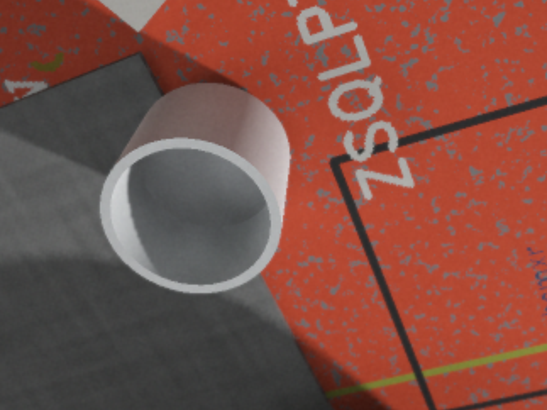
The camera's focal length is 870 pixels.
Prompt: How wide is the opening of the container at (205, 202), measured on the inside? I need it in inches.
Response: ~1.3 inches

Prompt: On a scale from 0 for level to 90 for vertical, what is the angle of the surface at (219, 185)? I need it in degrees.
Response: ~0°

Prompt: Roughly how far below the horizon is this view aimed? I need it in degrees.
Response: ~58°

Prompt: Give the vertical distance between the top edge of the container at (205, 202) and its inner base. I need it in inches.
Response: ~0.8 inches

